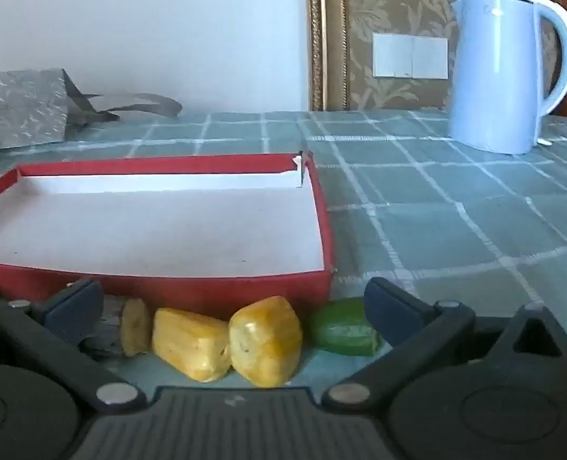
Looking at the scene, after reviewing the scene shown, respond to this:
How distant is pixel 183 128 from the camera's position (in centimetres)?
58.9

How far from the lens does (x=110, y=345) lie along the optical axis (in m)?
0.181

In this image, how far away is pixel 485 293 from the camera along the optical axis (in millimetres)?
246

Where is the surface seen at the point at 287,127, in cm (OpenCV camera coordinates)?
(0.7, -15.7, 59.4)

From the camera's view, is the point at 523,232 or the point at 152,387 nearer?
the point at 152,387

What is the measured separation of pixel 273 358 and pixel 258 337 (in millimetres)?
13

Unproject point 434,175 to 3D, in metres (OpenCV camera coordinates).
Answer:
(0.174, -0.058, 0.429)

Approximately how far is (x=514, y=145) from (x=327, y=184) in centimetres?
31.2

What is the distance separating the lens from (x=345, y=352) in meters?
0.198

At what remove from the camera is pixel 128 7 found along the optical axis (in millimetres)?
704

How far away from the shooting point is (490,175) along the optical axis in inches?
16.86

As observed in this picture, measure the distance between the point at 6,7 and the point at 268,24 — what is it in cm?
63.1

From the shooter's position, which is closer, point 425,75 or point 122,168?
point 122,168

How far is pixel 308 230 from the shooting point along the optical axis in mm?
315

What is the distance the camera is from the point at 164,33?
74.3 centimetres

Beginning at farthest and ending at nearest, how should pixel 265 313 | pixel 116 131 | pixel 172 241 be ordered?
pixel 116 131, pixel 172 241, pixel 265 313

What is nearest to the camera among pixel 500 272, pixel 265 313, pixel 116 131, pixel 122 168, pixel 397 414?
pixel 397 414

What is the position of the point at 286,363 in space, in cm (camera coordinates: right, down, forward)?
(0.3, 6.2, 17.7)

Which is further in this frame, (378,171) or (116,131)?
(116,131)

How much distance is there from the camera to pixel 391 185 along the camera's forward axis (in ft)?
1.319

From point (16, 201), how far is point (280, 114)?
0.461m

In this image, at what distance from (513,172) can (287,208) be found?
304 mm

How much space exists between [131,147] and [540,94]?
605 millimetres
